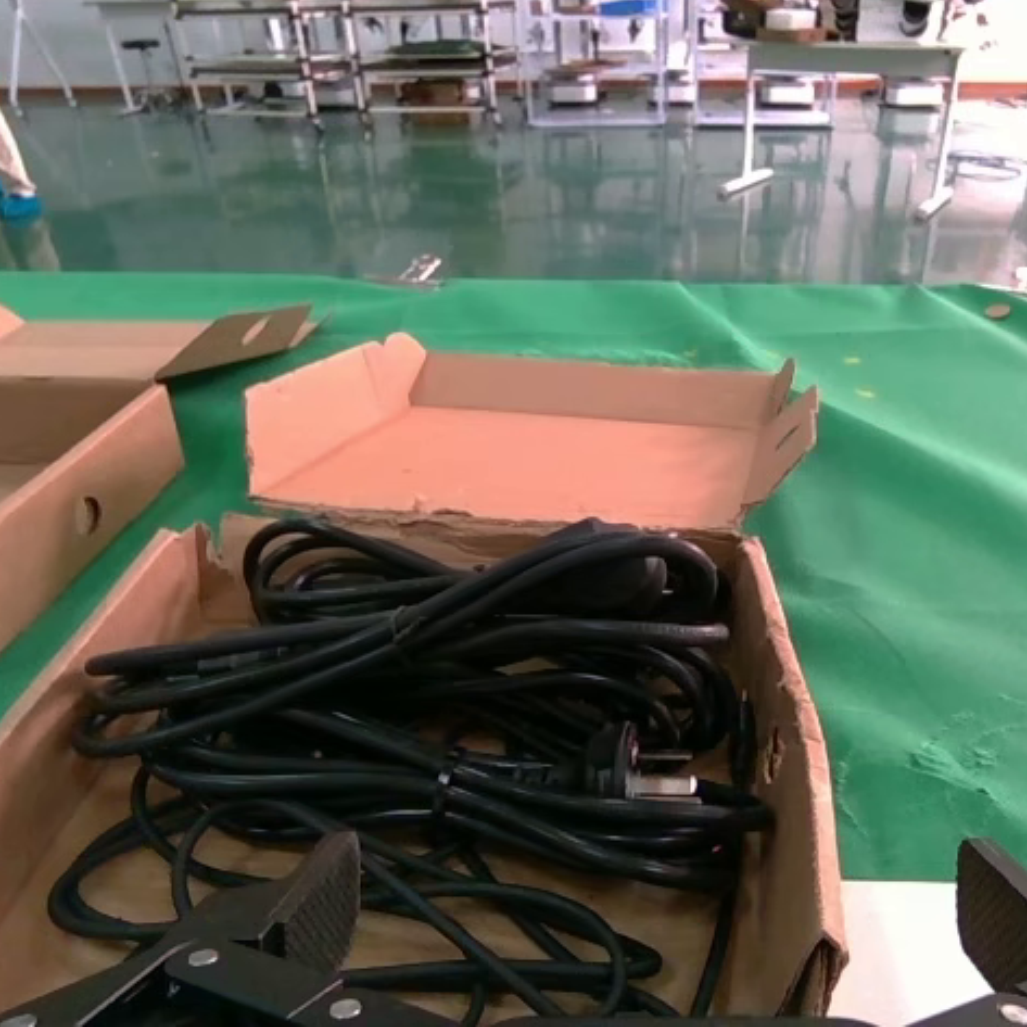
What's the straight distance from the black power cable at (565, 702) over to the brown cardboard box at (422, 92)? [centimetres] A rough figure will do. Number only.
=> 525
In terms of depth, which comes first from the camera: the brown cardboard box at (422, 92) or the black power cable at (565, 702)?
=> black power cable
